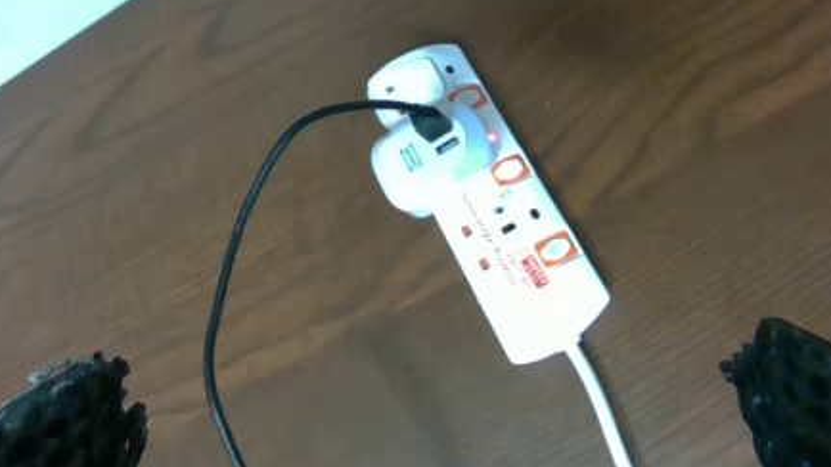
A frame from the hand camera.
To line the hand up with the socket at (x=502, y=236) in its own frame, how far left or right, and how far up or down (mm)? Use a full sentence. The sideways and vertical offset from the gripper's axis to the socket at (x=502, y=236) is 52 millimetres to the right and 114 millimetres down.
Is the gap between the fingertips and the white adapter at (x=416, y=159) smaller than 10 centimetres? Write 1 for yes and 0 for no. 0
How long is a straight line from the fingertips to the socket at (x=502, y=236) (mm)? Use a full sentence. From the end effector fingertips to the socket at (x=502, y=236) it is 270 millimetres.
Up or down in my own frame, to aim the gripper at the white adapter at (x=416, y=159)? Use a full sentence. In gripper coordinates, pointing straight at the white adapter at (x=416, y=159) requires the gripper to move down.
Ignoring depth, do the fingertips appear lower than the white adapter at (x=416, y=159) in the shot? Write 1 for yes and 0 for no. 1.
